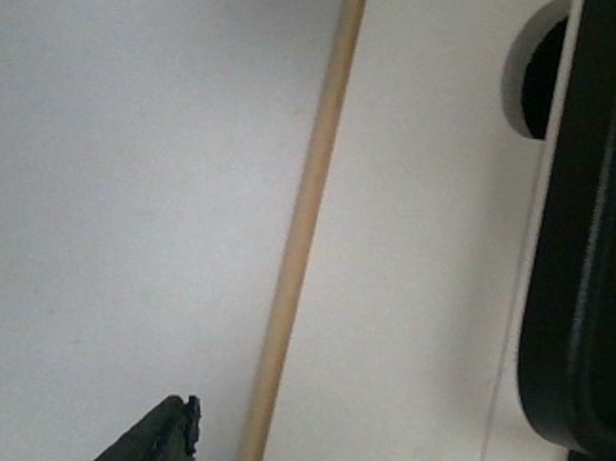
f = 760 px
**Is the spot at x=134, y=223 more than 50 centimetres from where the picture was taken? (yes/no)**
No.

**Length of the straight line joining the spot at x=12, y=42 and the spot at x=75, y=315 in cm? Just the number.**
8.3

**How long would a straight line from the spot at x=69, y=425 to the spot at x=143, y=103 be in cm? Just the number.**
10.4

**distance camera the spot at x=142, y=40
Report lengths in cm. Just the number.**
25.3

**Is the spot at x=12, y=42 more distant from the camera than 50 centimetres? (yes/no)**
No.

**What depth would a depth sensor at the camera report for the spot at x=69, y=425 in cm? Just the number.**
24.5

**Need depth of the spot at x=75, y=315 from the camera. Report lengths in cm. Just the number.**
24.6

